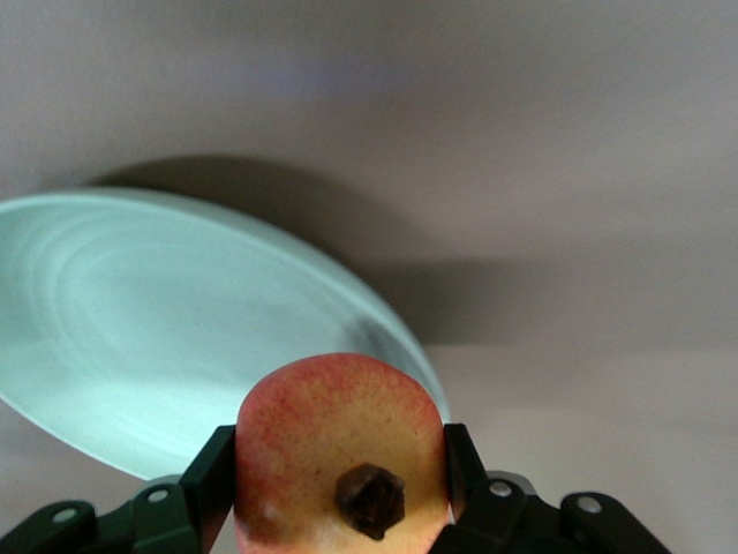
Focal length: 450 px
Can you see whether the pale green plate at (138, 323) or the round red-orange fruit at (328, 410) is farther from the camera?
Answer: I think the pale green plate.
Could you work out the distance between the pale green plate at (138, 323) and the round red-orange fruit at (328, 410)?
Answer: Approximately 123 millimeters.
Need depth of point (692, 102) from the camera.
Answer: About 115 millimeters from the camera.
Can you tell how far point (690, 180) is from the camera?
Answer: Somewhere near 129 millimeters.
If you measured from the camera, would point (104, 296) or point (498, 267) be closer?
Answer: Point (498, 267) is closer to the camera.
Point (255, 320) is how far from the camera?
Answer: Estimated at 189 millimeters.
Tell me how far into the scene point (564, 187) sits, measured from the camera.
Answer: Roughly 136 millimeters from the viewpoint.
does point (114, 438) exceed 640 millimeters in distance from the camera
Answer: no
